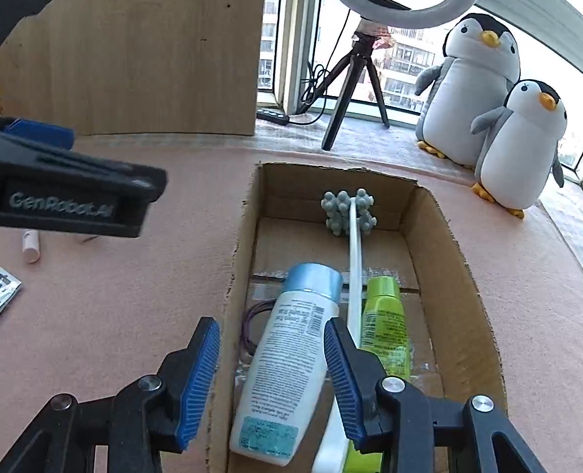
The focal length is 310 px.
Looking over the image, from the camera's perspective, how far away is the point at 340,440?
142 millimetres

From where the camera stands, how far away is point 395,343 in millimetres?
202

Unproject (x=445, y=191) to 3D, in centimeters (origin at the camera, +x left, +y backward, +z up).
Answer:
(-22.0, -39.7, 6.4)

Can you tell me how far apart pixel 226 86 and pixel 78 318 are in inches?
14.18

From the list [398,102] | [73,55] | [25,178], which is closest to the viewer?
[25,178]

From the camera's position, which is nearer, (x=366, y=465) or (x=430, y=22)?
(x=366, y=465)

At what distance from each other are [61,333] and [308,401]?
0.20 metres

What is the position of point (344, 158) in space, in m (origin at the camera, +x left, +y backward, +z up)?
(-0.075, -0.416, 0.109)

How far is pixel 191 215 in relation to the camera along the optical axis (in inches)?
11.92

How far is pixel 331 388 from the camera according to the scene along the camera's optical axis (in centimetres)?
18.9

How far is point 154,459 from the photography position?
0.153 ft

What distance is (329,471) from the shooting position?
12.9 centimetres

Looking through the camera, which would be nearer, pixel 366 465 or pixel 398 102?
pixel 366 465

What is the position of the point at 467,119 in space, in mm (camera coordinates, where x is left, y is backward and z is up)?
(-288, -415, 191)

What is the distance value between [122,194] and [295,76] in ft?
1.53

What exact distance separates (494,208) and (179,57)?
51.6 centimetres

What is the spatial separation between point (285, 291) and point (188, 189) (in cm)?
18.7

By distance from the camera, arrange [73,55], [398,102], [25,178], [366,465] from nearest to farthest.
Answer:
[25,178] → [366,465] → [73,55] → [398,102]

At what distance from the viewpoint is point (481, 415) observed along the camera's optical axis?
0.188 ft

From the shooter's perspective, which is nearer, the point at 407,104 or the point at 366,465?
the point at 366,465

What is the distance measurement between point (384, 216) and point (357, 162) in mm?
142

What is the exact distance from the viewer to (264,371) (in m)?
0.16

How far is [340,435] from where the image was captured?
0.14 meters
